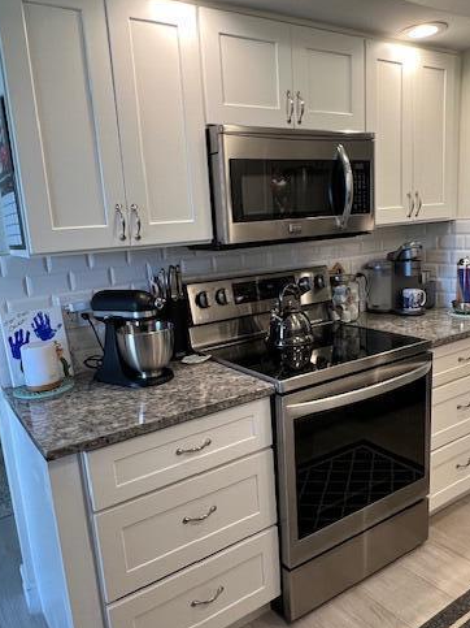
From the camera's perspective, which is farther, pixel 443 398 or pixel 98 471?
pixel 443 398

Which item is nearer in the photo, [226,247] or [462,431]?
[226,247]

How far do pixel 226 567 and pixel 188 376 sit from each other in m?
0.64

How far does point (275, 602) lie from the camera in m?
1.84

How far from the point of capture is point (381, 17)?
196 centimetres

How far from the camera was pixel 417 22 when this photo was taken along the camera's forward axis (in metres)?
2.04

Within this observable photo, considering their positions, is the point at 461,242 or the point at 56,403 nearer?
the point at 56,403

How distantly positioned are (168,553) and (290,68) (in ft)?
5.72

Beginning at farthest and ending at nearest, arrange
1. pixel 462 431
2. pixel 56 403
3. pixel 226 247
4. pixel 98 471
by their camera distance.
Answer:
1. pixel 462 431
2. pixel 226 247
3. pixel 56 403
4. pixel 98 471

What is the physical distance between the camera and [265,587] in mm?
1733

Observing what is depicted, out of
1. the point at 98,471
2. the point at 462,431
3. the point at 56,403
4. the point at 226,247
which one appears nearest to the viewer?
the point at 98,471

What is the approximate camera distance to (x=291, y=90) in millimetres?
1933

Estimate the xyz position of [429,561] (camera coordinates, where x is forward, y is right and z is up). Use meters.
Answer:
(2.06, 0.81, -1.03)

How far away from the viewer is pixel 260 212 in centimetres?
187

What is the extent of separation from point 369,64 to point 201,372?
147cm

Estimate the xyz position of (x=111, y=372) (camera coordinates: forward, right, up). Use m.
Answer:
(1.74, -0.43, -0.20)

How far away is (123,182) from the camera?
166 cm

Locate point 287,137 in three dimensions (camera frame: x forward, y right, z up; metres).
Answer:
(1.89, 0.20, 0.65)

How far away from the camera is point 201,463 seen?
5.01 feet

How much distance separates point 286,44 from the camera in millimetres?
1903

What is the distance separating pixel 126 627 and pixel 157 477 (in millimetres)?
452

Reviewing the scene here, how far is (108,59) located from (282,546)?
1.70 meters

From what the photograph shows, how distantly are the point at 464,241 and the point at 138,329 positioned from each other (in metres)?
1.82
